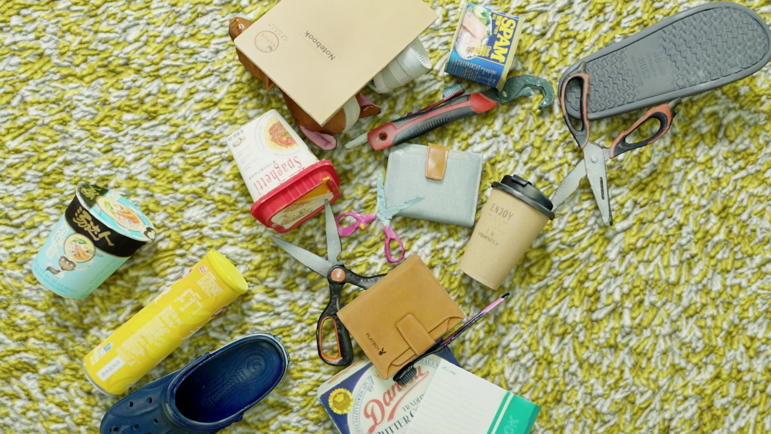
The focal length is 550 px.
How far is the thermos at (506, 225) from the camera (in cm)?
73.4
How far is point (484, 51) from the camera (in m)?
0.721
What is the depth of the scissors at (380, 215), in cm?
74.3
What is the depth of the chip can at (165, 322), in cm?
71.3
